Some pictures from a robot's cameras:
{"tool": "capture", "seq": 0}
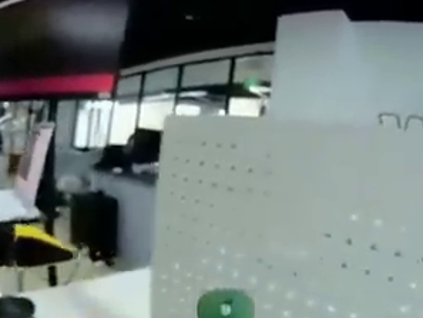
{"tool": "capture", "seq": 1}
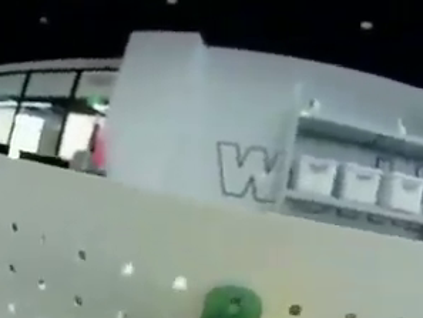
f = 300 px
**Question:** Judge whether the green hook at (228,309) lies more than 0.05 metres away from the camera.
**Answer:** Yes

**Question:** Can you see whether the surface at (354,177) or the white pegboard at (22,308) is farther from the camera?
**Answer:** The surface at (354,177)

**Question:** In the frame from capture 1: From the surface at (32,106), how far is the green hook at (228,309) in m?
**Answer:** ~4.64 metres

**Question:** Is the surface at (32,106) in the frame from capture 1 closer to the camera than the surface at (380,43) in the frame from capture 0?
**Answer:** No

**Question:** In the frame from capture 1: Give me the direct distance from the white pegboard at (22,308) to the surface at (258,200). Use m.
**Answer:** ~2.46 metres

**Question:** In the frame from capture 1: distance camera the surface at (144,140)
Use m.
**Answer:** ~2.67 metres

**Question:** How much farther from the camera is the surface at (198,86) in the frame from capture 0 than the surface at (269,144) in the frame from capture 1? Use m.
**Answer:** 2.02 metres

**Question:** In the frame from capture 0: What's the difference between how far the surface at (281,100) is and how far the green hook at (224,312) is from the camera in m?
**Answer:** ~2.81 metres

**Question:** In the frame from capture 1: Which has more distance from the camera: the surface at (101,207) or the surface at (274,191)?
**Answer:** The surface at (274,191)

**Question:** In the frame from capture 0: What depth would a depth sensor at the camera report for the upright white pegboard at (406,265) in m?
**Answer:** ~0.23 metres

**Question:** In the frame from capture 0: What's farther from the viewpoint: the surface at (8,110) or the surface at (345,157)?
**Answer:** The surface at (8,110)

